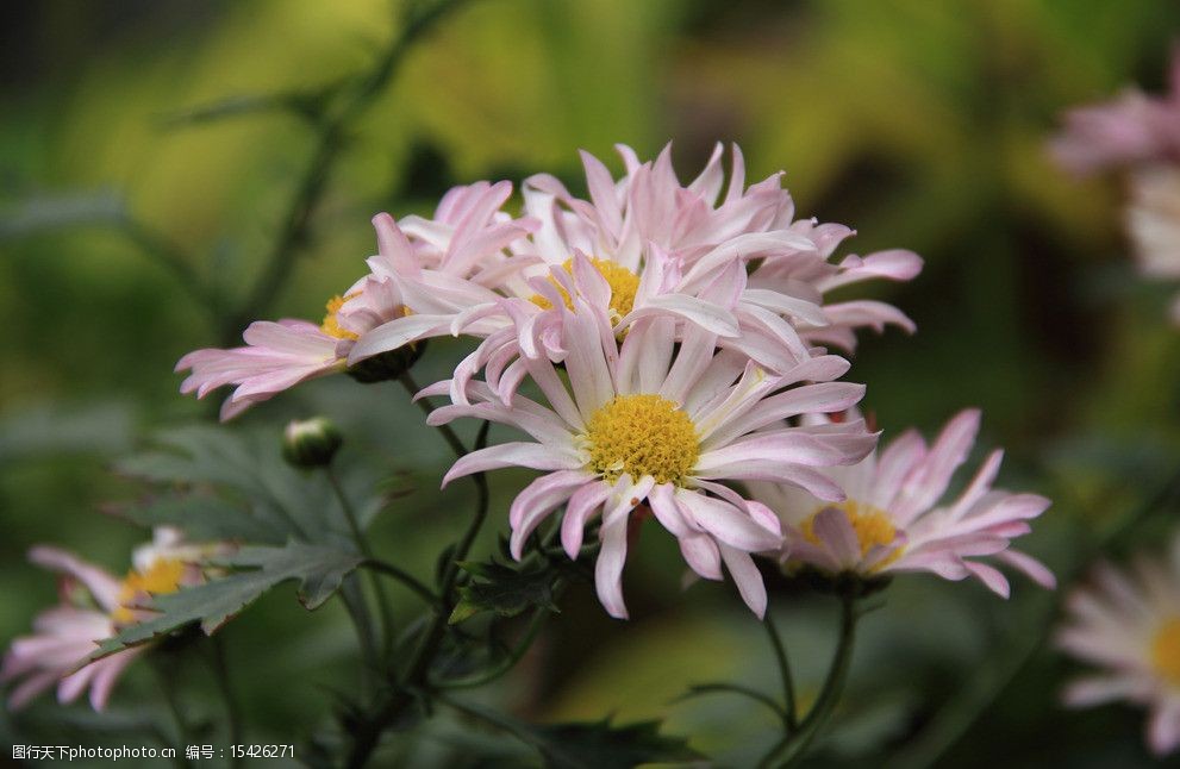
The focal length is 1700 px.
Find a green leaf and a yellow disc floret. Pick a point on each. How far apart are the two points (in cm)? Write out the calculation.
Green leaf: pixel (241, 589), depth ≈ 22.8 cm
Yellow disc floret: pixel (642, 439), depth ≈ 23.3 cm
Difference across the image ≈ 5.8 cm
Depth difference = 23.3 - 22.8 = 0.5 cm
Distance = √(difference across the image² + depth difference²) = √(5.8² + 0.5²) = 5.8 cm
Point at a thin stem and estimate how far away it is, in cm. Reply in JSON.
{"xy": [369, 557], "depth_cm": 24.5}
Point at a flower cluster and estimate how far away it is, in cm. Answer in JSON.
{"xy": [655, 372], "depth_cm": 23.7}
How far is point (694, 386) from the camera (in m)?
0.237
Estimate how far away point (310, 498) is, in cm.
27.8
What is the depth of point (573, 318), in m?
0.224
